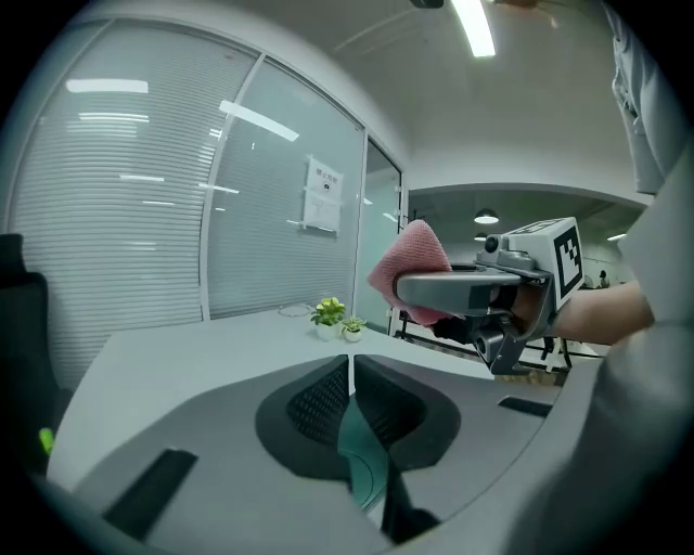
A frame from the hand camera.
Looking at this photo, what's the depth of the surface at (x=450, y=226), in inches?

Somewhere near 119.5 in.

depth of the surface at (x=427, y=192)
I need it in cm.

Roughly 195.6 cm.

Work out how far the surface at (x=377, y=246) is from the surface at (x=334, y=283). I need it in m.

Best guess: 0.796 m.

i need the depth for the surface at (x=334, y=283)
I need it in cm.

The depth is 121.2 cm.

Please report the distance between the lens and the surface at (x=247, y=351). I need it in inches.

17.2 in or so.

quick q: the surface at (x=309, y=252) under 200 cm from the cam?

yes

